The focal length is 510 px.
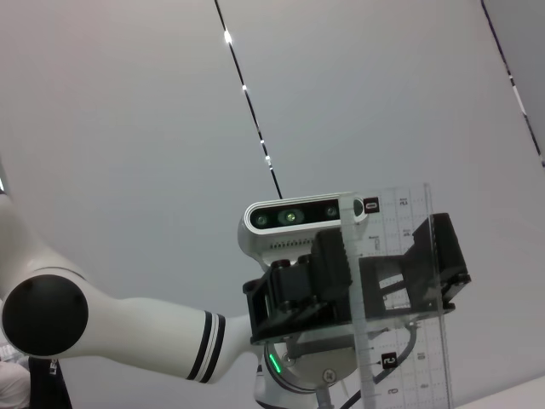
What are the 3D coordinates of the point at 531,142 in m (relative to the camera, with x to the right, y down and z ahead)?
(0.387, -0.096, 0.795)

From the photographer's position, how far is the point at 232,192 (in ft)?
2.607

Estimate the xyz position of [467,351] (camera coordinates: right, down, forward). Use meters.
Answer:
(0.283, 0.218, 0.775)

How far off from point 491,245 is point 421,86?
26.6cm

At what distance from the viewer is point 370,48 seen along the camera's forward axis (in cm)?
81.0

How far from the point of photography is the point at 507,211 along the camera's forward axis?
0.789 meters

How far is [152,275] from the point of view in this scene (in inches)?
30.74

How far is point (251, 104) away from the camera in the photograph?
2.646 ft

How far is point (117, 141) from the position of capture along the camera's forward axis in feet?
2.619

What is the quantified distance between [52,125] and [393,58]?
53.8cm

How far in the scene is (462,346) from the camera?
776 mm

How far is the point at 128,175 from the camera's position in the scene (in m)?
0.794

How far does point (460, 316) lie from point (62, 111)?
68.1cm

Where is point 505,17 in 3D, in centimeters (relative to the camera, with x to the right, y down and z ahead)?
(33.5, -27.7, 76.8)

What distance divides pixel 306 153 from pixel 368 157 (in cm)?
9.5

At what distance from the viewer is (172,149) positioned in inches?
31.45

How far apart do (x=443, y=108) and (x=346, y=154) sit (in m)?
0.166

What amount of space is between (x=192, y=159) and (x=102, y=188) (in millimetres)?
142
